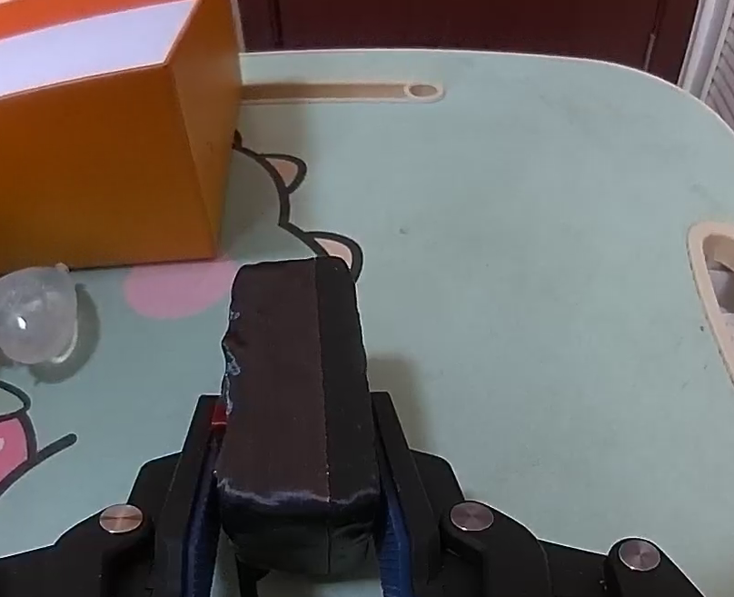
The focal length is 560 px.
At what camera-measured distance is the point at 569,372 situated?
0.147 meters

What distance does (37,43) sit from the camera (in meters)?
0.215

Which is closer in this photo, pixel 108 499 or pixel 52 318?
pixel 108 499

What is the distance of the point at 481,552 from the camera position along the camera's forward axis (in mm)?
76

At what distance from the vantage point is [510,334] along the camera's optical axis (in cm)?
15.6

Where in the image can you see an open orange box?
[3,177]

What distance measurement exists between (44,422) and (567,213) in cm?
18.1

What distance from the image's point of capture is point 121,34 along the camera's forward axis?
220mm

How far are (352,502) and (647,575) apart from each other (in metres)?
0.048

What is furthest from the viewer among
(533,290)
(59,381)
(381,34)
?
(381,34)

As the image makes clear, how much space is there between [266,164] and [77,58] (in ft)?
0.385

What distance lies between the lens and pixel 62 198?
0.145m

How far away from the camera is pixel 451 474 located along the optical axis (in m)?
0.097

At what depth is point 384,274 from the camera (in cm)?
17.1

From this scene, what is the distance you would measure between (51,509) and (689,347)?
0.183 metres

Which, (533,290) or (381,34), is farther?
(381,34)

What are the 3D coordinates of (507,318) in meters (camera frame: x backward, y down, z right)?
(-0.159, 0.006, 0.041)

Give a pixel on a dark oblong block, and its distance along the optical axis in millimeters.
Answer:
[298,368], 100 millimeters

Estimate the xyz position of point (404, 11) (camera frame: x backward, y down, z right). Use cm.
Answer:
(-85.7, -48.0, 7.5)
